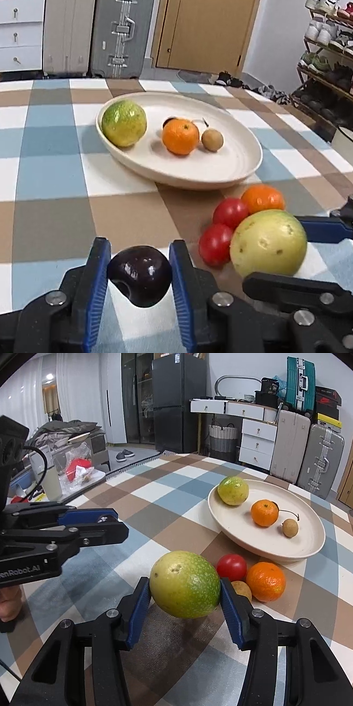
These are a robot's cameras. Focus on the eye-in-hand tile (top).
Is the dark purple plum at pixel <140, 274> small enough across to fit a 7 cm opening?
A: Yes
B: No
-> A: Yes
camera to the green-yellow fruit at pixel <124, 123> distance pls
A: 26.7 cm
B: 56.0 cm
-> A: 26.7 cm
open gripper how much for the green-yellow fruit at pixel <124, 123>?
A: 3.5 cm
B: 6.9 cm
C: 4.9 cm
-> C: 4.9 cm
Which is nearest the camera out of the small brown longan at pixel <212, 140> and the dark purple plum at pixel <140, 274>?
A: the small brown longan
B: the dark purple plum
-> B: the dark purple plum
